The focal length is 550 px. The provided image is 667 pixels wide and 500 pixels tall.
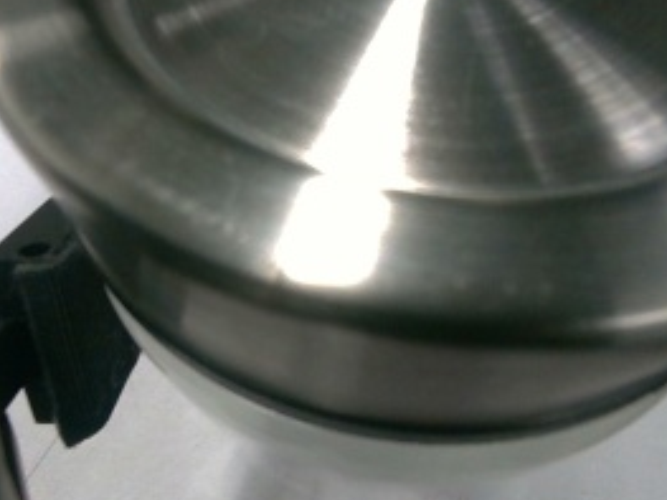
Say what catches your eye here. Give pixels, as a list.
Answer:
- lid [445, 92]

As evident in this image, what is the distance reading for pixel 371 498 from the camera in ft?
0.53

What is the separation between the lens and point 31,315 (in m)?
0.07

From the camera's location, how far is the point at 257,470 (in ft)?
0.54

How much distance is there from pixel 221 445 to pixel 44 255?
0.11 metres

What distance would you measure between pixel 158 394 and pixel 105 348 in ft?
0.31

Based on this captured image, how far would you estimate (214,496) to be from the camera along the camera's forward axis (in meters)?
0.16

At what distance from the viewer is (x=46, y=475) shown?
0.16 meters

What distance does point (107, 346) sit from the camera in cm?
8.5

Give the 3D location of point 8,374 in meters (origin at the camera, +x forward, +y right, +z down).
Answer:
(0.076, -0.044, 0.017)

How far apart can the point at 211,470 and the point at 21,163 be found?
0.14 meters

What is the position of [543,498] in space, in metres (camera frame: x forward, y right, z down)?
(0.165, 0.063, 0.075)

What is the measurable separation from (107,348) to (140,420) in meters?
0.10

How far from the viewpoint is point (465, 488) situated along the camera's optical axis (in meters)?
0.17

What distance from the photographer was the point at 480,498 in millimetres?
164
